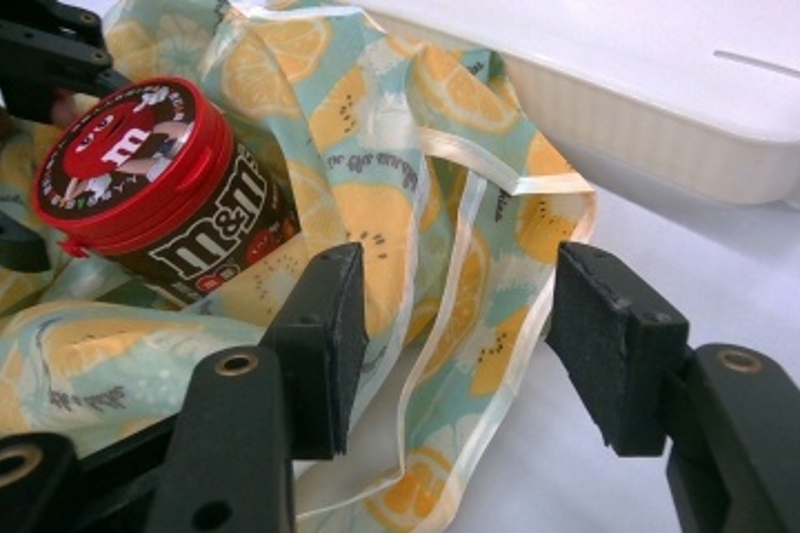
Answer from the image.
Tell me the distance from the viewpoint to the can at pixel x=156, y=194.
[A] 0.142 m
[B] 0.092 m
[A]

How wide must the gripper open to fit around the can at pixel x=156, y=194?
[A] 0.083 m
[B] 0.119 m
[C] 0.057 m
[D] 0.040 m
[C]

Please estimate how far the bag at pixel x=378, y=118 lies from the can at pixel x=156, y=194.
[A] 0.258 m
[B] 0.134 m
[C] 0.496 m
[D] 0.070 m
[D]

